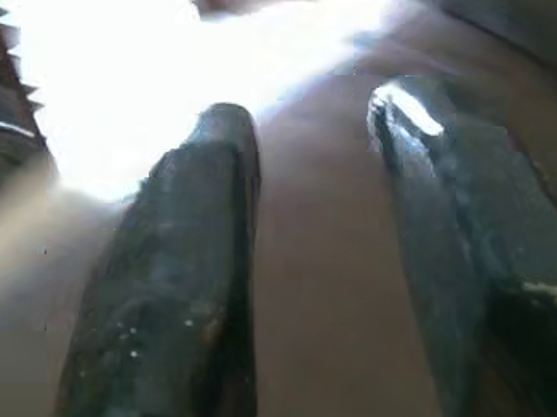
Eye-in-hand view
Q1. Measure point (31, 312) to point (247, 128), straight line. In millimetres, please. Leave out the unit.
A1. 274

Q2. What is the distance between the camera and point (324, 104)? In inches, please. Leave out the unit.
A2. 18.7

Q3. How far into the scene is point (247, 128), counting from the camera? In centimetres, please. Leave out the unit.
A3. 8.4

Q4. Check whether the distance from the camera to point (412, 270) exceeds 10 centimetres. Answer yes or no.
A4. no

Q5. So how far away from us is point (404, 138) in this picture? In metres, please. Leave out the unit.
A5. 0.083

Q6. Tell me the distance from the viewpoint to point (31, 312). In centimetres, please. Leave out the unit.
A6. 32.3

